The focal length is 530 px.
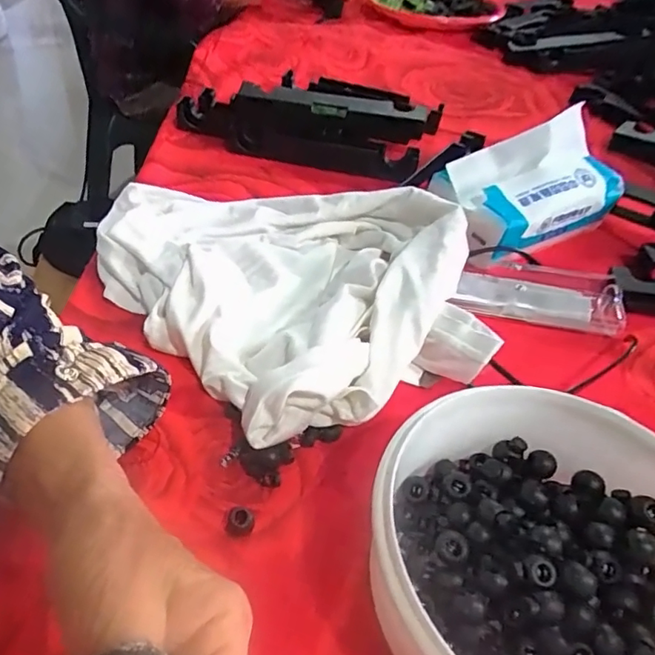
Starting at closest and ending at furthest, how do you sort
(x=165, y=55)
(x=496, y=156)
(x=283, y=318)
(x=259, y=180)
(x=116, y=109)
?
1. (x=283, y=318)
2. (x=496, y=156)
3. (x=259, y=180)
4. (x=165, y=55)
5. (x=116, y=109)

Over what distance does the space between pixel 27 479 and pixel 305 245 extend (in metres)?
0.277

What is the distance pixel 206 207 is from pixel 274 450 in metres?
0.237

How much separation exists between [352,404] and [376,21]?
76.9 centimetres

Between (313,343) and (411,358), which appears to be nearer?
(313,343)

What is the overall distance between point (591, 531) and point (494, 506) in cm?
4.4

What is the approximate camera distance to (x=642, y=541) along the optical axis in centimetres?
26.5

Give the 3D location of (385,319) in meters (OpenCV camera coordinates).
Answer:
(0.036, -0.005, 0.365)

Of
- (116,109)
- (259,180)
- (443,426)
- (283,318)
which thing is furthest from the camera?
(116,109)

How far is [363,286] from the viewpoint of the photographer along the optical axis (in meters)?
0.383

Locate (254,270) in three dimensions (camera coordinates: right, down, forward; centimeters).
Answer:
(-5.8, -4.4, 40.0)

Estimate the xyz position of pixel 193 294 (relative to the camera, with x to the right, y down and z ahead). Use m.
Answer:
(-0.093, -0.023, 0.352)

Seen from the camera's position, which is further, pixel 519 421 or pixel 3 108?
pixel 3 108

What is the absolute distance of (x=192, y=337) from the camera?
0.334 metres

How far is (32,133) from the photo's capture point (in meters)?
1.895

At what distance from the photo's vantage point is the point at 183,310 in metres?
0.342

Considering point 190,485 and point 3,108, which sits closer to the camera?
point 190,485

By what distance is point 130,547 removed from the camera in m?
0.187

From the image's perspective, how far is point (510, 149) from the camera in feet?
1.555

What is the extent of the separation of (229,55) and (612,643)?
70.5cm

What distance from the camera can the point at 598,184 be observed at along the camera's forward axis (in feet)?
1.598

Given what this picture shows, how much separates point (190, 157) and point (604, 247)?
1.345ft

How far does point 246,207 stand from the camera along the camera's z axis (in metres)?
0.454
